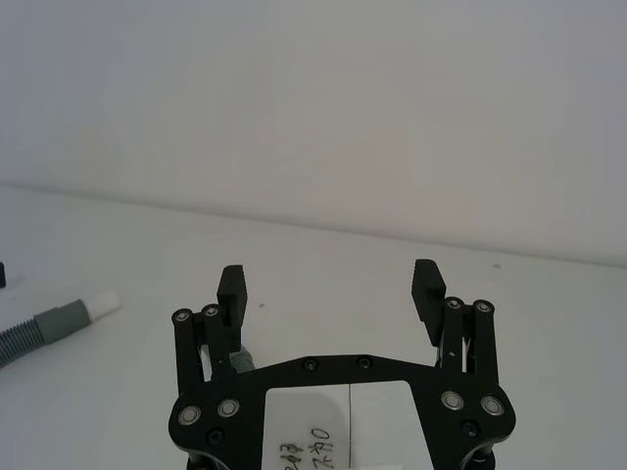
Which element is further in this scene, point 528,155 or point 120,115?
point 120,115

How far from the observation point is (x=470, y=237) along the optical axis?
453 mm

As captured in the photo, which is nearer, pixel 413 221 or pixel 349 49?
pixel 349 49

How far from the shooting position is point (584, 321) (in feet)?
1.202

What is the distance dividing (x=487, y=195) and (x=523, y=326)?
144 millimetres

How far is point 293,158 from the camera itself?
0.448m

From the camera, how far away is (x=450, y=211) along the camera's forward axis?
1.443 ft

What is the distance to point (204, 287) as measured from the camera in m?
0.385

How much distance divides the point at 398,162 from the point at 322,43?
14.4cm

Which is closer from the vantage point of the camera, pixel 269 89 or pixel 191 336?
pixel 191 336

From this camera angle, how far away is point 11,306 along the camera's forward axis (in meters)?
0.351

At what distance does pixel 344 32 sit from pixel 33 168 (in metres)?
0.468

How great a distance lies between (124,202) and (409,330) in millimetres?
401

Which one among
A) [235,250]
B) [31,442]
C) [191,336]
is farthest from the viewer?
[235,250]

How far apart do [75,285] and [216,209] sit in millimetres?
187

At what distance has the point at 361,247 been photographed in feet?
1.494

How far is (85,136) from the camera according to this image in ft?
1.611

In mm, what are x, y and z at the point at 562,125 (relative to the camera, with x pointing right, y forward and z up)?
(238, 367, 105)

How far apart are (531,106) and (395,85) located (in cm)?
13.1

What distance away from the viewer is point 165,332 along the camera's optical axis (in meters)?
0.336

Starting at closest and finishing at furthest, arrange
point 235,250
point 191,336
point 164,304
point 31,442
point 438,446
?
1. point 438,446
2. point 191,336
3. point 31,442
4. point 164,304
5. point 235,250

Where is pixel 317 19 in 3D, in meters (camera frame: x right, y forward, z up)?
(0.002, 0.363, 0.205)

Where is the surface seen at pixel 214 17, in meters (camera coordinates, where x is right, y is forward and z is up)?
(-0.102, 0.383, 0.219)
